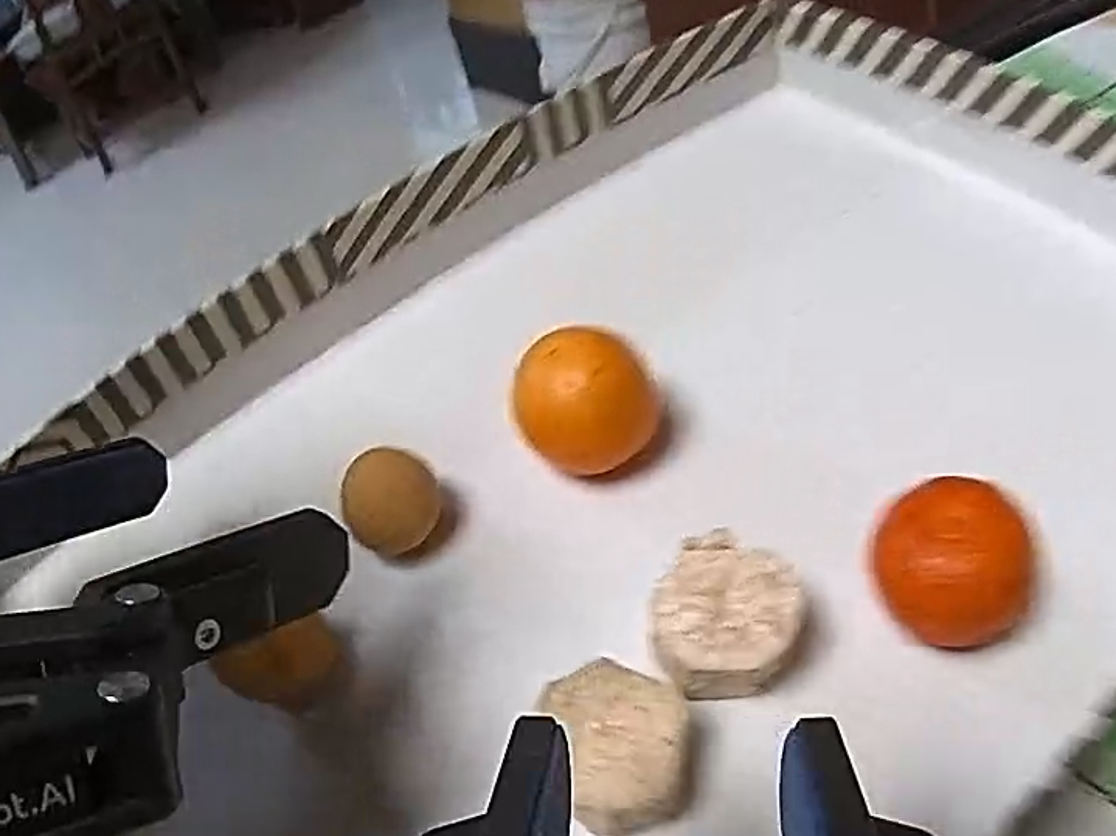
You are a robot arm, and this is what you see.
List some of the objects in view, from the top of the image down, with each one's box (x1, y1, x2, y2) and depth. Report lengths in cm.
1. orange fruit: [511, 326, 661, 478]; 20.4 cm
2. orange fruit: [871, 476, 1035, 650]; 16.6 cm
3. beige round snack: [650, 530, 806, 700]; 17.4 cm
4. beige round snack: [539, 658, 691, 836]; 16.4 cm

